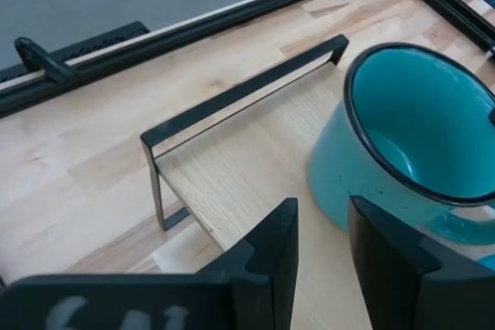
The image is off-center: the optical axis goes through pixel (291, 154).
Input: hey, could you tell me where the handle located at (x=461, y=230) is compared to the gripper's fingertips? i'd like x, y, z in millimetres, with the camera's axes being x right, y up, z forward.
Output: (111, -35, 118)
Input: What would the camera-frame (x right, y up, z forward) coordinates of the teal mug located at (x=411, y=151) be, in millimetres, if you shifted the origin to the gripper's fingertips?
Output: (87, 22, 153)
